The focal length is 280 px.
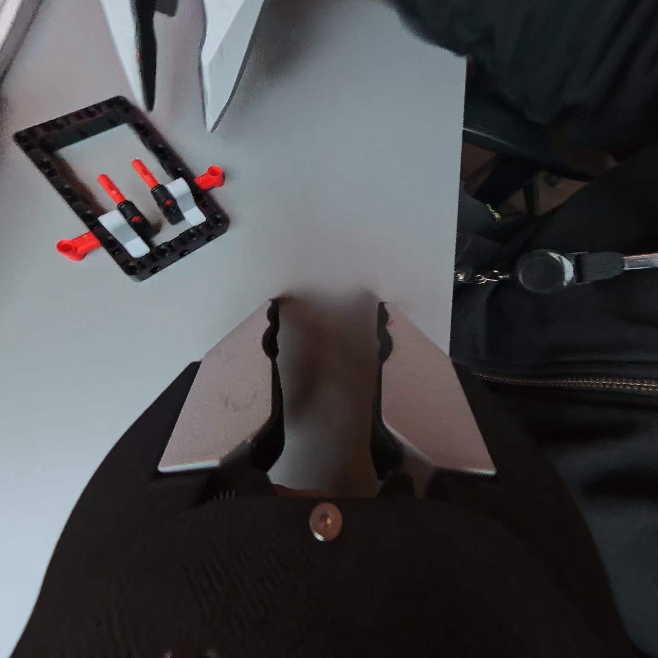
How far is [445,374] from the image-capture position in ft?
0.286

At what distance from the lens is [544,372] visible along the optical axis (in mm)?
172

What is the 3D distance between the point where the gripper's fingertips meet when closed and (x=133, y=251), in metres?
0.099

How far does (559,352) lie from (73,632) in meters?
0.218

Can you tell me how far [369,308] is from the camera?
0.554ft

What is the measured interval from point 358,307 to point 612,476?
0.162 metres

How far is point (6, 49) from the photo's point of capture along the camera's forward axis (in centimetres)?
14.0

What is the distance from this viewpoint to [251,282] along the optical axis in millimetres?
154

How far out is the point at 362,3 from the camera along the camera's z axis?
0.691 ft

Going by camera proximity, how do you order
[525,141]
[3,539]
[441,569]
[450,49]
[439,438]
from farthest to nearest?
[525,141] > [450,49] > [3,539] > [439,438] > [441,569]

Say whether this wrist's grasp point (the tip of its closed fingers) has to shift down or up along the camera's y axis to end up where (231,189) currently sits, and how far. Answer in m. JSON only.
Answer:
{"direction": "up", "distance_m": 0.066}

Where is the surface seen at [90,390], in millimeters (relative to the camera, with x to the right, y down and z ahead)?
(-110, 28, 127)

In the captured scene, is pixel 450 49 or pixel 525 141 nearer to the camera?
pixel 450 49

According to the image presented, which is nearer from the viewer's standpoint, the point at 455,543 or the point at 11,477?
the point at 455,543

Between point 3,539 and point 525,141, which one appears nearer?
point 3,539

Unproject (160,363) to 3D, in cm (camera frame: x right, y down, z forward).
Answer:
(-8.3, 1.7, 13.6)

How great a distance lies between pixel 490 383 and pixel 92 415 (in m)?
0.233

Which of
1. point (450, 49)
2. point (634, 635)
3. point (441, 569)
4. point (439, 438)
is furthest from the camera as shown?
point (450, 49)

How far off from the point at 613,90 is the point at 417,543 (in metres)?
0.351

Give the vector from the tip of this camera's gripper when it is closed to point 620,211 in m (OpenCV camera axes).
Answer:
(0.187, -0.060, 0.024)

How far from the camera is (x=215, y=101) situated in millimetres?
129

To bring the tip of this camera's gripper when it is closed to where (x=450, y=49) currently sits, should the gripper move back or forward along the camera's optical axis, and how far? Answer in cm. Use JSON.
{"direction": "forward", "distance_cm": 7.1}

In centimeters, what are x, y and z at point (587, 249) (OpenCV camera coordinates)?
(17.0, -5.3, 18.2)

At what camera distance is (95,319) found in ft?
0.434

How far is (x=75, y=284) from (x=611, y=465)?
0.288 metres

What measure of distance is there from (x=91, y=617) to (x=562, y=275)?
236mm

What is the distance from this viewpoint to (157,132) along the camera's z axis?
0.153 metres
